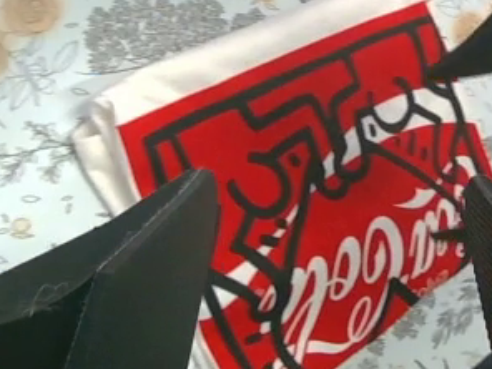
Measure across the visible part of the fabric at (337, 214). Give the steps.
True span: about 21.2 cm
Opposite edges: (233, 34), (397, 317)
Span in pixels = sqrt((397 - 233)^2 + (317 - 34)^2) = 327 px
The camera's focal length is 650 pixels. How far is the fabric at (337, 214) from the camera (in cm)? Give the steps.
Depth = focal length * true span / span in pixels = 650 * 21.2 / 327 = 42.1 cm
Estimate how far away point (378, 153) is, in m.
0.435
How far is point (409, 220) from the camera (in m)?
0.434
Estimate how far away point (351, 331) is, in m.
0.411
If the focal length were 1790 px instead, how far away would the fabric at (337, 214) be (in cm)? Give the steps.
Depth = focal length * true span / span in pixels = 1790 * 21.2 / 327 = 116.0 cm
